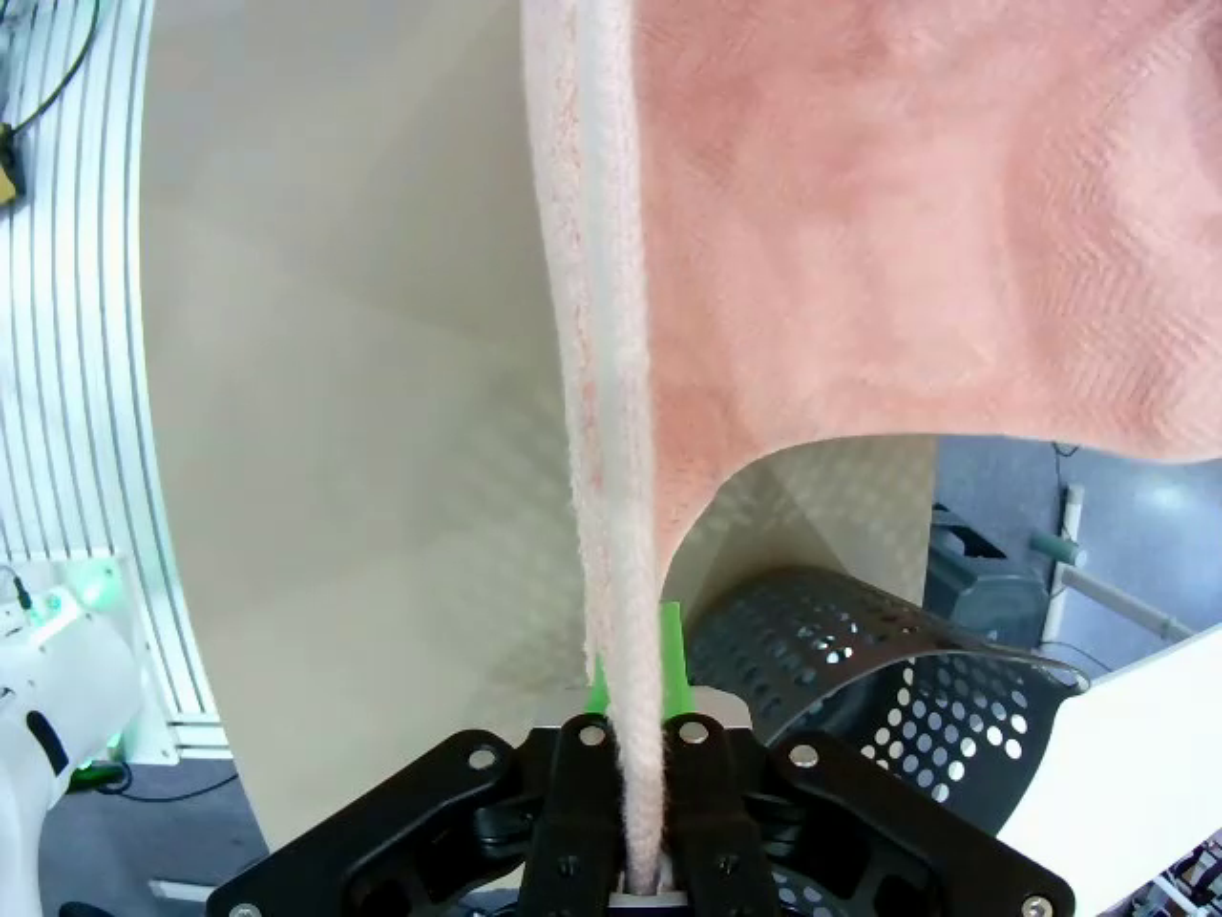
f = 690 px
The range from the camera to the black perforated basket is 45.2 centimeters.
